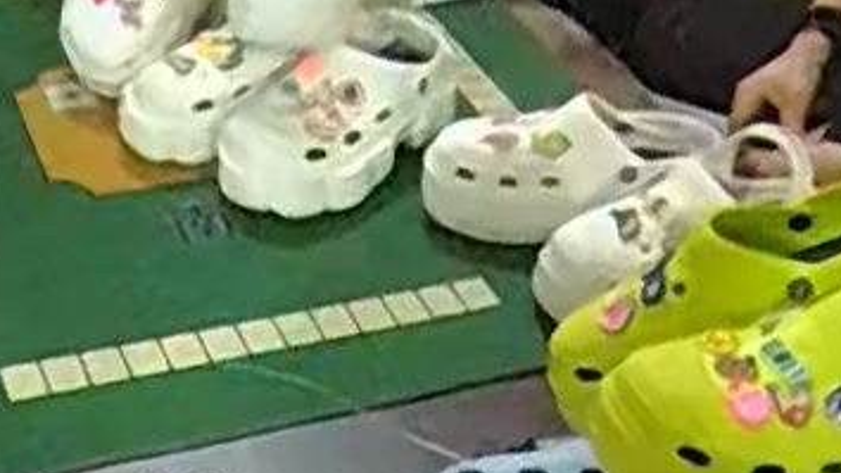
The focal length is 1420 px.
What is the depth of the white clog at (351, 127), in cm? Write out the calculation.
Endpoints: (225, 197), (450, 43)
Physical size ≈ 24.6 cm
Size in the image = √((450 - 225)² + (197 - 43)²) = 273 px
Distance from the camera = focal length · physical size / size in the image = 1420 · 24.6 / 273 = 128.0 cm
